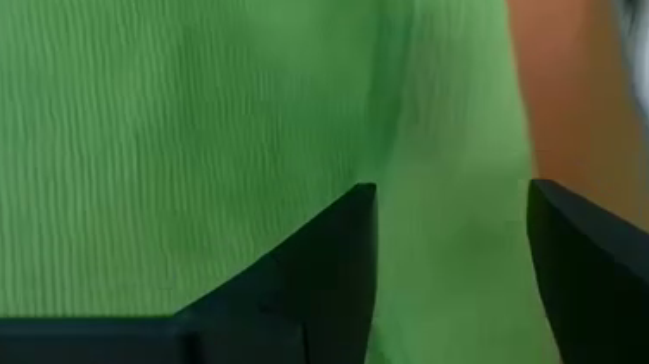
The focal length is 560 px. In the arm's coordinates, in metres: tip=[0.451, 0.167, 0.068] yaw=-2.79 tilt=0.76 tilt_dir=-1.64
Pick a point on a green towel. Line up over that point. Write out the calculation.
Green towel: at (176, 31)
Spot straight below the gripper: (351, 241)
Error right in the image ≈ -0.056 m
Error up in the image ≈ 0.058 m
Image right, in the arm's axes = (cos(yaw), sin(yaw)) = (cos(-2.79), sin(-2.79)) = (-0.939, -0.344)
Image up, in the arm's axes = (-sin(yaw), cos(yaw)) = (0.344, -0.939)
Move = error right × image right + error up × image up = -0.056 × (-0.939, -0.344) + 0.058 × (0.344, -0.939) = (0.073, -0.035) m
Goal = tip + move = (0.451, 0.167) + (0.073, -0.035) = (0.524, 0.132) m
Length of the move = √(0.073² + (-0.035)²) = 0.081 m
Lined up before moving (within 0.02 m)? 0.081 ≥ 0.02, so no
